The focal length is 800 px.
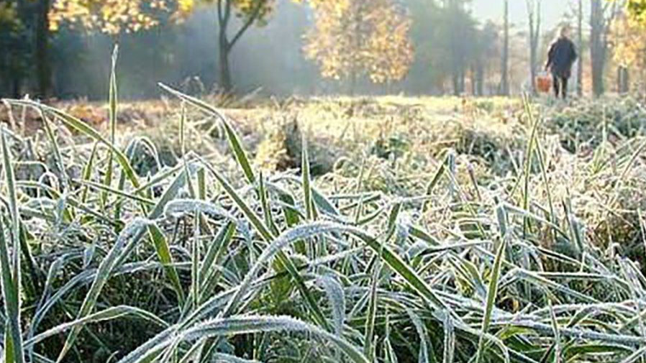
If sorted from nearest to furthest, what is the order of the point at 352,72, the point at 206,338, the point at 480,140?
the point at 206,338
the point at 480,140
the point at 352,72

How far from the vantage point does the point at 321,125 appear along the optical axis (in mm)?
5313

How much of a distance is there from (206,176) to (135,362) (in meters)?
0.65

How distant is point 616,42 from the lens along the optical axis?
35.5 metres

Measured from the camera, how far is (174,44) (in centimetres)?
3062

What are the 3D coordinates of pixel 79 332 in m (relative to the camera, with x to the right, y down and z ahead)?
(-0.23, 0.14, 0.76)

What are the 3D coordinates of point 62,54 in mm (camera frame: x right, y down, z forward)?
(-8585, -4211, 26663)

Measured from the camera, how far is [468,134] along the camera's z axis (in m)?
4.39

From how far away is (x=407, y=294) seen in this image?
0.74 m

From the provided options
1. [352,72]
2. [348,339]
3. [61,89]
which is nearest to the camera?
[348,339]

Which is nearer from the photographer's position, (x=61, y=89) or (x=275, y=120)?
(x=275, y=120)

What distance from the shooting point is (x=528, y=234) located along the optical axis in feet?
3.80

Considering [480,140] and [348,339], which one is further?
[480,140]

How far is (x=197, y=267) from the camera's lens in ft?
2.37

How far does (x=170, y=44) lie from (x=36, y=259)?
30119mm

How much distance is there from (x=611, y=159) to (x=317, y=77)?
3847 centimetres

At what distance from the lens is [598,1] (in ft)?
117

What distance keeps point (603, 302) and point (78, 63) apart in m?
27.8

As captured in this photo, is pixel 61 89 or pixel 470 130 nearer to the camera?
pixel 470 130

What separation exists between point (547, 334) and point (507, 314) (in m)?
0.06

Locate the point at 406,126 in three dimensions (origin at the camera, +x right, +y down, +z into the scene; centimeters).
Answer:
(53, -35, 502)

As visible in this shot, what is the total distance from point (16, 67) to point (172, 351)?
25.1 meters

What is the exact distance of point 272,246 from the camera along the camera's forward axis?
58 cm
